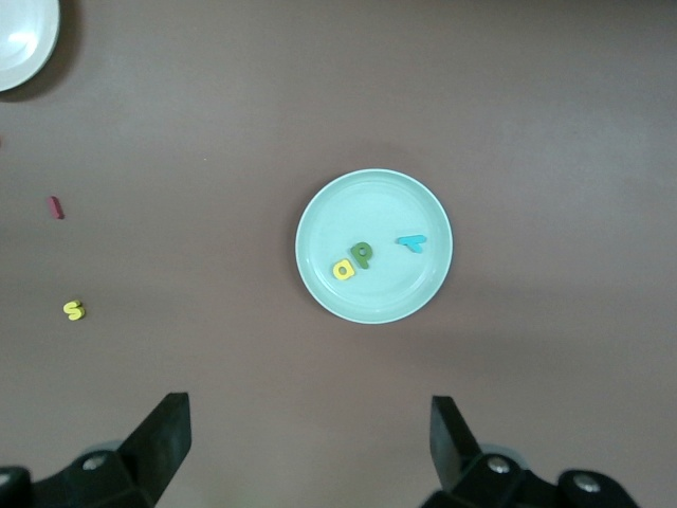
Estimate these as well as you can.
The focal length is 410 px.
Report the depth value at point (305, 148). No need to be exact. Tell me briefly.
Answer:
About 52cm from the camera.
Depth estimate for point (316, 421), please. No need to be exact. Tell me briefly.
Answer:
59cm.
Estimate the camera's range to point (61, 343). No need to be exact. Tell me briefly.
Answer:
56cm from the camera.
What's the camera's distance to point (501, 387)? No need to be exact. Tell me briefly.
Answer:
Maybe 58cm.
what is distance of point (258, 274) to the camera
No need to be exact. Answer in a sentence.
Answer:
Its depth is about 55cm.
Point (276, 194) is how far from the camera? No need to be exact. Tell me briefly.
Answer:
Roughly 53cm.
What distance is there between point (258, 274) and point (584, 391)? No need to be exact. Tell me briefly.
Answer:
~49cm
